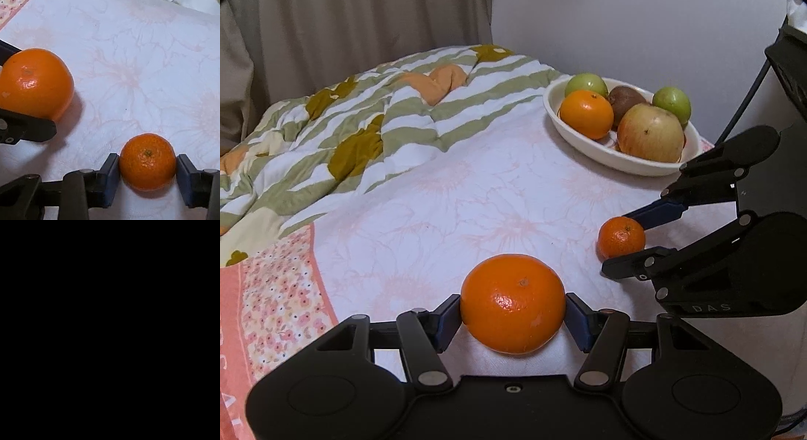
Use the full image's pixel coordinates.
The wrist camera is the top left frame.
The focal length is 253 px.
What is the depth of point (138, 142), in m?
0.147
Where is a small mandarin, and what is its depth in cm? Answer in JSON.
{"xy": [148, 161], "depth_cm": 14.1}
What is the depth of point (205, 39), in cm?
24.0
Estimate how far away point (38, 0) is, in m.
0.264
